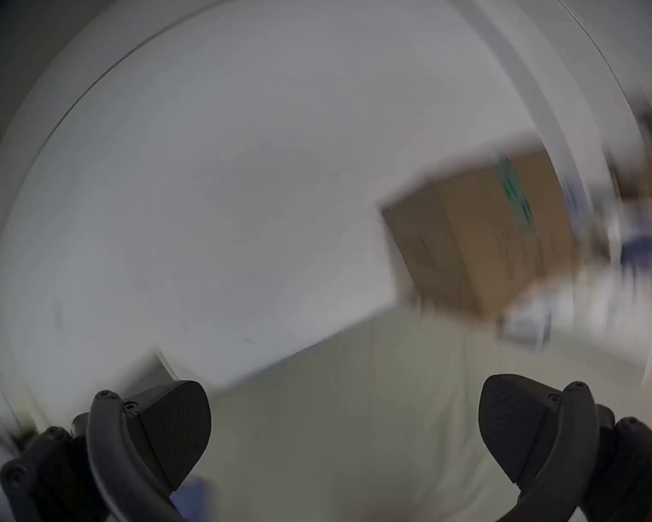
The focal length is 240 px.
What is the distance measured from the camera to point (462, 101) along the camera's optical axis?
1.145 metres

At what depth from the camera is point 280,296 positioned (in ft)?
3.941

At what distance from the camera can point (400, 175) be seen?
1.177 m

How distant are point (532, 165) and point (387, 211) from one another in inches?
26.69

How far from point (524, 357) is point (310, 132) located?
4.243 ft

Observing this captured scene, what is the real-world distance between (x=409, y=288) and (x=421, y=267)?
27.3 centimetres

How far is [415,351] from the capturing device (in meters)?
0.685

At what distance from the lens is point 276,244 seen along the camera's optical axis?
1187 millimetres

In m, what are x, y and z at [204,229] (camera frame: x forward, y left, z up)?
(1.174, 0.643, 0.166)

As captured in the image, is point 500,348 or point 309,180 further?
point 309,180

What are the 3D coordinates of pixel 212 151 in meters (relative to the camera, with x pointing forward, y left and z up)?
(1.155, 0.628, 0.598)

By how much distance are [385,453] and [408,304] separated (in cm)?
79.4

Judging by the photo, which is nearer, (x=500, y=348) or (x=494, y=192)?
(x=500, y=348)

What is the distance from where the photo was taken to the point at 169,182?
45.49 inches

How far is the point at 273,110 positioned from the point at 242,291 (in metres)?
0.995

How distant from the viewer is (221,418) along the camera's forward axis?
0.813 m

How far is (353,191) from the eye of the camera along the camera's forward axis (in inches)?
46.42

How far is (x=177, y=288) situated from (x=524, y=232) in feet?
5.188

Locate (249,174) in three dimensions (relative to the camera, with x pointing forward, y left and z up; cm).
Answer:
(116.6, 40.1, 44.9)

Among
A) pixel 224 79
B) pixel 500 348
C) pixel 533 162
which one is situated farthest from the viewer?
pixel 224 79

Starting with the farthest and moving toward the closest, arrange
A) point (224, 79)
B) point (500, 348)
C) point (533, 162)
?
point (224, 79) → point (533, 162) → point (500, 348)

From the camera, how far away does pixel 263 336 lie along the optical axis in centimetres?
121.0
